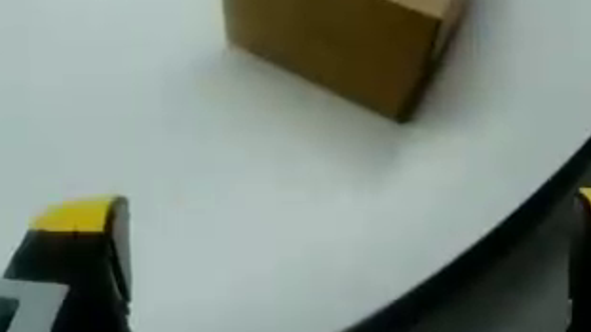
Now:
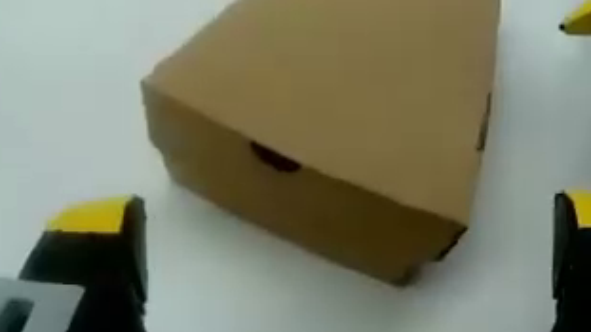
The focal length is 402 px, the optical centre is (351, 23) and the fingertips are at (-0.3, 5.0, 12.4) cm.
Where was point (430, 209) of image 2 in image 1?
[414, 8]
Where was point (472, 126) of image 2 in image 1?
out of view
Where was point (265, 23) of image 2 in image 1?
out of view
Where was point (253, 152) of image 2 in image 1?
out of view
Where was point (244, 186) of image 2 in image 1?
[281, 22]
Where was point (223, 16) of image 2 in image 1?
out of view
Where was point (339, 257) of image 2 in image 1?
[351, 94]
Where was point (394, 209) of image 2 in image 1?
[390, 11]
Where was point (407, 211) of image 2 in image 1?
[399, 11]
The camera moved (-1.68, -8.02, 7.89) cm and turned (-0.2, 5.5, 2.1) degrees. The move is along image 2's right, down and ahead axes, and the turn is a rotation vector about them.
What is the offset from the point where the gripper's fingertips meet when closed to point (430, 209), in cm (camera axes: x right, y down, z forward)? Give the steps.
Same point in image 1: (414, 8)
Lens distortion: too large to triangulate
Estimated depth ≈ 14.0 cm
Right of the camera ≈ 3.0 cm
Down from the camera ≈ 7.1 cm
From the fingertips = (right, down, depth) - fingertips = (3.0, 7.1, 14.0) - (-0.3, 5.0, 12.4) = (3.3, 2.1, 1.6) cm
Between the fingers? no
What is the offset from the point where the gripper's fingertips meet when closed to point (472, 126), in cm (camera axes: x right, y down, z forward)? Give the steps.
Same point in image 1: out of view, so can't triangulate
Estimated depth ≈ 17.9 cm
Right of the camera ≈ 5.7 cm
Down from the camera ≈ 4.8 cm
From the fingertips = (right, down, depth) - fingertips = (5.7, 4.8, 17.9) - (-0.3, 5.0, 12.4) = (6.0, -0.2, 5.5) cm
Between the fingers? no
